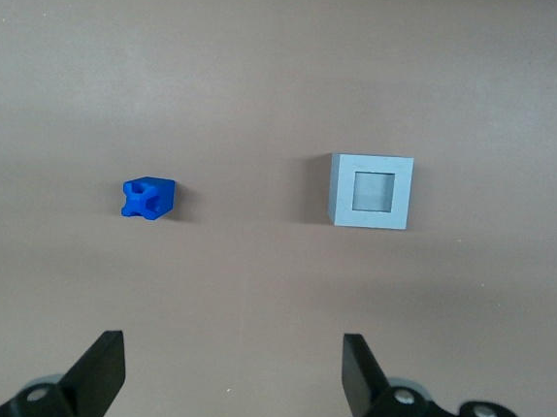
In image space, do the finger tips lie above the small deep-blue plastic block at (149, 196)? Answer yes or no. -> no
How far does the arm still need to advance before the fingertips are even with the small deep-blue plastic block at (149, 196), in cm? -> 32.3 cm
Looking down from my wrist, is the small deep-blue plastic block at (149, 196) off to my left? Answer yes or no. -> yes
